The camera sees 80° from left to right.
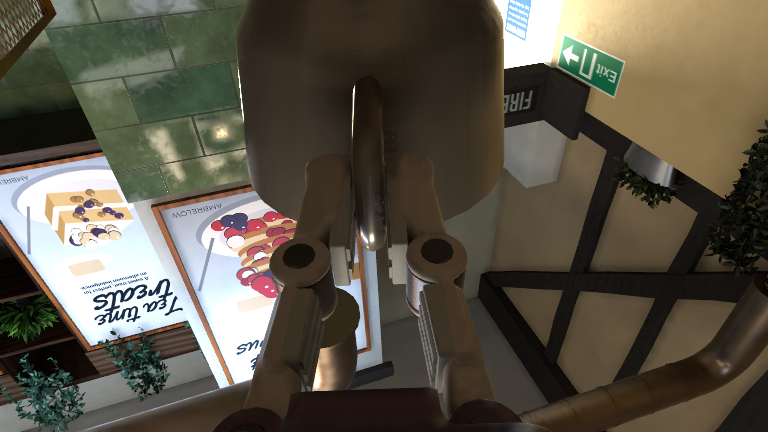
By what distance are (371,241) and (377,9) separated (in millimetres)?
63

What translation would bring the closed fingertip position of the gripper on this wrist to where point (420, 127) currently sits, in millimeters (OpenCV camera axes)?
(15, -23, 17)

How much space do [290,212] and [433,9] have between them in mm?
81

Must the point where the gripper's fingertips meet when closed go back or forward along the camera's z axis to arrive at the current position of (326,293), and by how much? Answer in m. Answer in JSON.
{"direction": "back", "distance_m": 0.022}

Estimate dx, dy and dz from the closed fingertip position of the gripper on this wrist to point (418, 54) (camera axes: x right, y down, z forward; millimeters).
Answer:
(13, -41, 7)

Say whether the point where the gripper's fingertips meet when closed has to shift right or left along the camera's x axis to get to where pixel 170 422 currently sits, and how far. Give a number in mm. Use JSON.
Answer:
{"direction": "left", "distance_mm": 411}

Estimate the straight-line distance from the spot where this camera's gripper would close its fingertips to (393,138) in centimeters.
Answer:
2.7

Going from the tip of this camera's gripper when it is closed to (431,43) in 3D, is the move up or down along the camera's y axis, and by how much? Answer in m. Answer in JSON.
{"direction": "up", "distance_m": 0.045}

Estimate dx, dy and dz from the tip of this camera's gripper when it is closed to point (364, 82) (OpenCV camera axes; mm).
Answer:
(-2, -32, 2)

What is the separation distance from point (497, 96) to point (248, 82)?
0.273 feet

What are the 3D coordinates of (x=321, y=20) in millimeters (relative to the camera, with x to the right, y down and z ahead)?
(-17, -54, 126)

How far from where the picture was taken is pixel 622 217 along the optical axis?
2194 millimetres

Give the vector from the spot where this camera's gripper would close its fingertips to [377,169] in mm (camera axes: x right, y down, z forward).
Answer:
(2, -7, -10)

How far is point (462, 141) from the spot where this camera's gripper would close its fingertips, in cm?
4.5

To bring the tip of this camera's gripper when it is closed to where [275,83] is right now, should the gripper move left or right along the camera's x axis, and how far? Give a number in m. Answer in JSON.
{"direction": "left", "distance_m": 0.029}

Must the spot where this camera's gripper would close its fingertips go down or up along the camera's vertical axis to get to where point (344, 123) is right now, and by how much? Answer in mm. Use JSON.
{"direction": "up", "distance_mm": 23}

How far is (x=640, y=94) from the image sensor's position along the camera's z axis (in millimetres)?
1690

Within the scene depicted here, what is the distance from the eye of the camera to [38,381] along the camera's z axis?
7.686 feet

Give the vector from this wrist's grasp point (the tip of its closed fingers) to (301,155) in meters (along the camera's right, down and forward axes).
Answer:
(-0.023, -0.015, 0.025)

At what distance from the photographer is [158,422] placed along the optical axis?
0.88m
